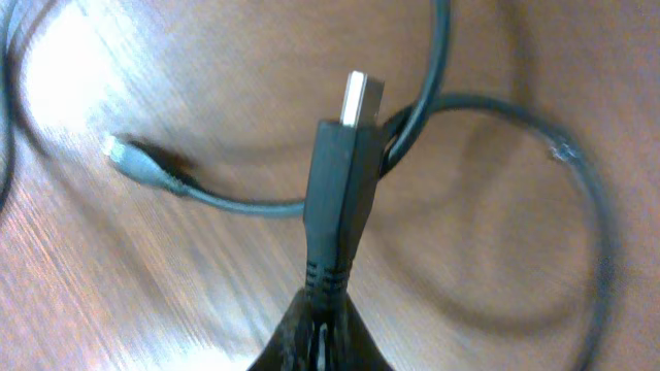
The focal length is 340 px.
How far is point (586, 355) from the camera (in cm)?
13.6
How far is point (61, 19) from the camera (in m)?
0.148
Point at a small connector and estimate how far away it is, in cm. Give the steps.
Position in the image: (131, 161)
Edge pixels: (136, 181), (151, 157)
Span in pixels = √((151 - 136)² + (181 - 157)²) = 28 px
Real span ≈ 1.3 cm
Distance = focal length × real span / span in pixels = 340 × 1.3 / 28 = 15.8 cm
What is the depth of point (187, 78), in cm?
14.4
